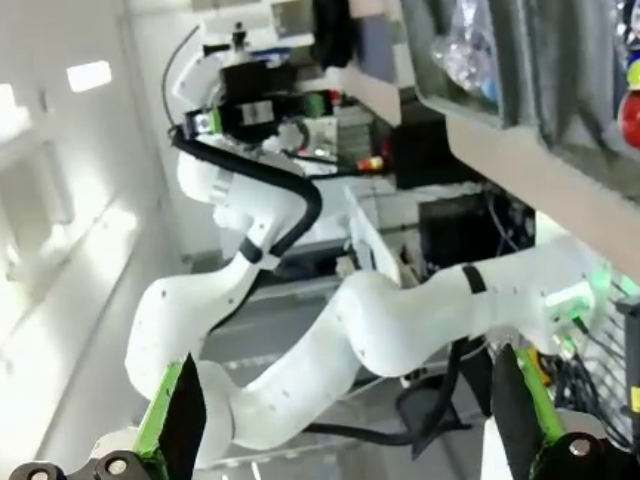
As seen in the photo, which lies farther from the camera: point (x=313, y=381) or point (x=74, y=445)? point (x=74, y=445)
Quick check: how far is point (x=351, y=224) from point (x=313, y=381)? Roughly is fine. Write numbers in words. two thousand twenty-eight millimetres
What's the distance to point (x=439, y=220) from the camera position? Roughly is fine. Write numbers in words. two thousand seven hundred sixty-seven millimetres
